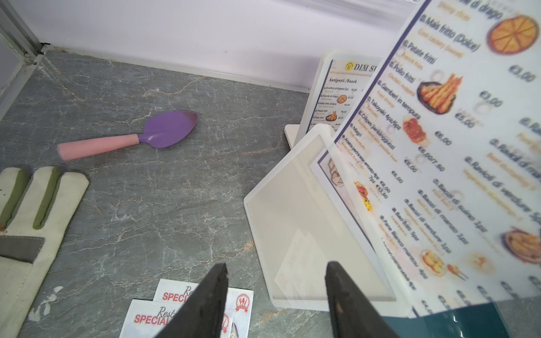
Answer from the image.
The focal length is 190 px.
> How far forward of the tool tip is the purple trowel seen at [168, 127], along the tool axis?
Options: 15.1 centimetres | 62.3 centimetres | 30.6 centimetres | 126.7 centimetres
30.6 centimetres
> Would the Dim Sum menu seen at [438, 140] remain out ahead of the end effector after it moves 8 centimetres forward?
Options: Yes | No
No
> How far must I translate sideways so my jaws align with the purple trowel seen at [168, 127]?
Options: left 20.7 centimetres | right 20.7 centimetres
left 20.7 centimetres
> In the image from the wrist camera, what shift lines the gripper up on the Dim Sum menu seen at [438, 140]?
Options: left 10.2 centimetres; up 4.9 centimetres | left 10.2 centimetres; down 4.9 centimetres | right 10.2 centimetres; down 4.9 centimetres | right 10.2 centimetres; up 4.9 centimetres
right 10.2 centimetres; up 4.9 centimetres
